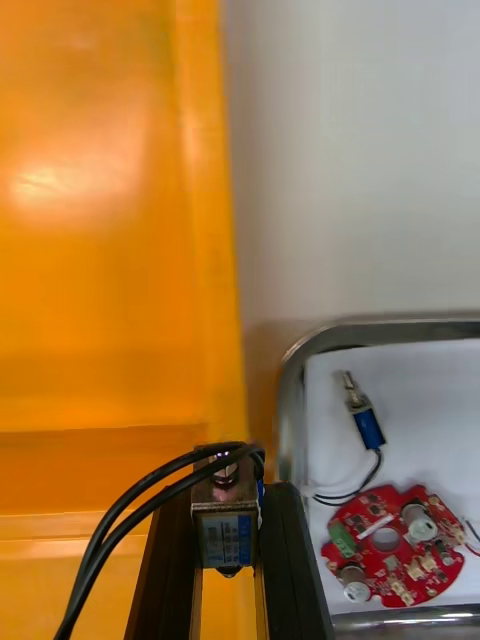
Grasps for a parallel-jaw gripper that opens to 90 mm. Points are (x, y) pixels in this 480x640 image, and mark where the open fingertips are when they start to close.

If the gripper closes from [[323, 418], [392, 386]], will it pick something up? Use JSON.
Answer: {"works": true}

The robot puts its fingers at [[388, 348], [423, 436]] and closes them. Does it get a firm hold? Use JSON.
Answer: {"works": false, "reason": "misses"}

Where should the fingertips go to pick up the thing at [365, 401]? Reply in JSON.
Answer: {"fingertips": [[332, 417], [388, 397]]}

